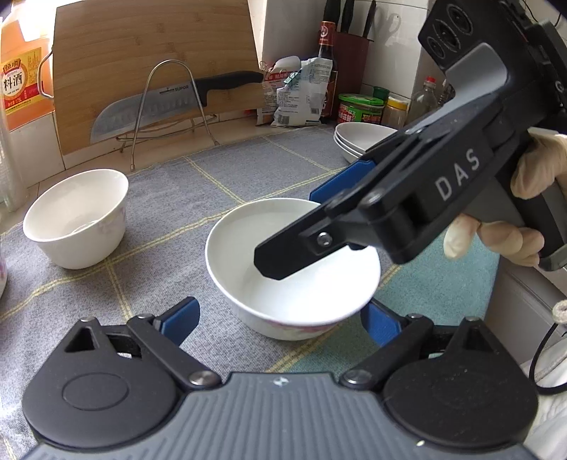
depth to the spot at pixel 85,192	21.3cm
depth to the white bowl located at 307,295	17.9cm
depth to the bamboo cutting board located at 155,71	29.4cm
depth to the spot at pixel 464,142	6.0cm
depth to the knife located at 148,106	30.4cm
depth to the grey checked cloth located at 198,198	28.0cm
